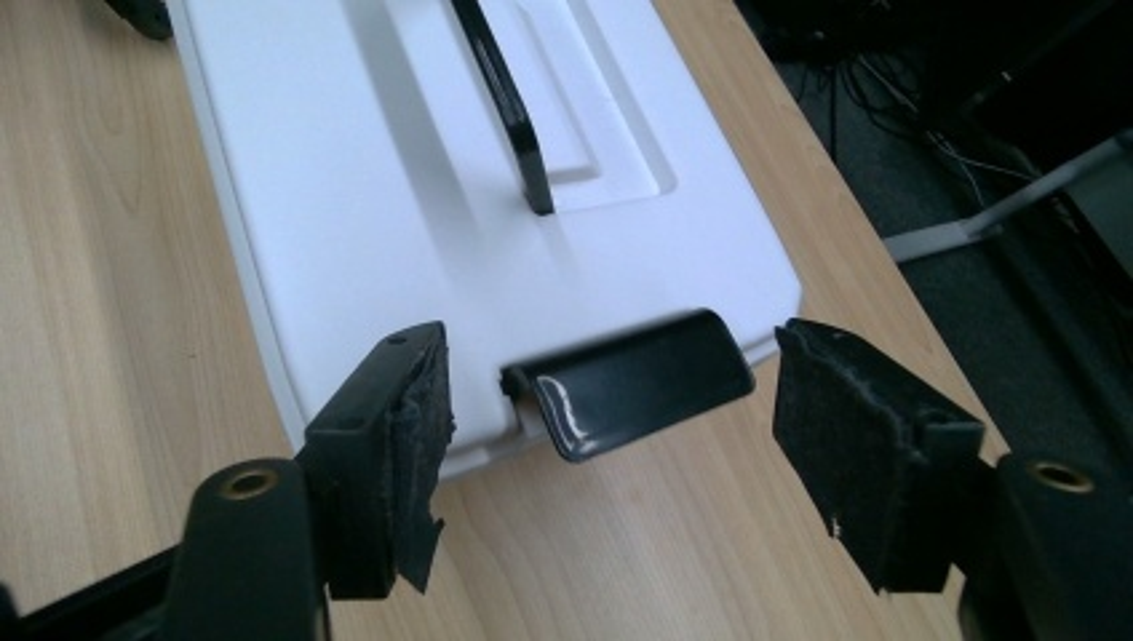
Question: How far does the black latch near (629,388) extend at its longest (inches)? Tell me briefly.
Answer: The longest side of the black latch near (629,388) is approximately 2.6 inches.

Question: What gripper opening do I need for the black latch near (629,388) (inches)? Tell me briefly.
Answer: Side to side, the width of the black latch near (629,388) is about 1.2 inches.

